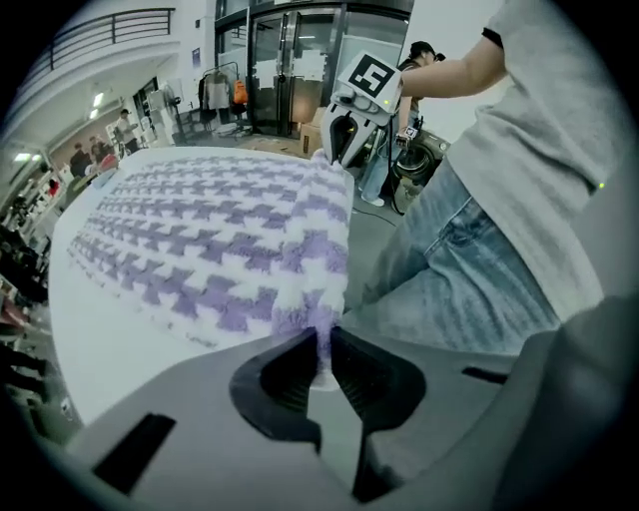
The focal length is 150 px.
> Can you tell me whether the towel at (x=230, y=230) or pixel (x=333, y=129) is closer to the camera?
The towel at (x=230, y=230) is the nearer one.
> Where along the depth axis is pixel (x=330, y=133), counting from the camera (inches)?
Roughly 9.1 inches.
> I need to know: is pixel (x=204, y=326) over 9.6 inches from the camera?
No
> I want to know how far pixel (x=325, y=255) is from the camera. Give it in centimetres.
Roughly 14.0 centimetres.
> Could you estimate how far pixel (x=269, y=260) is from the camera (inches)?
6.2 inches, roughly.
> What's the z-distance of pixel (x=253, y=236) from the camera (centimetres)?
Its depth is about 17.5 centimetres.
